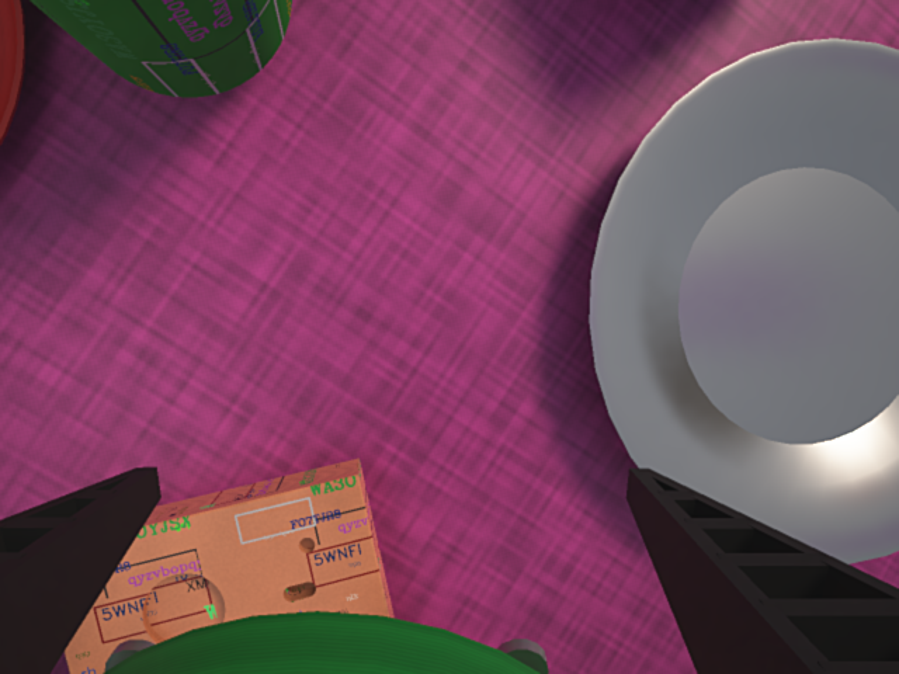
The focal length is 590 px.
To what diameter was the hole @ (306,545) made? 0.5 cm
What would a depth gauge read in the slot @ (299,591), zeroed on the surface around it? 0.6 cm
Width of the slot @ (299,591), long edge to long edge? 0.5 cm
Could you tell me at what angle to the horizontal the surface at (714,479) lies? 22°
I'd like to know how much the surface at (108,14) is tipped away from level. 89°
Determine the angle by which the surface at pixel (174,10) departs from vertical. 1°
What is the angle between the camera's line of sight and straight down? 8°
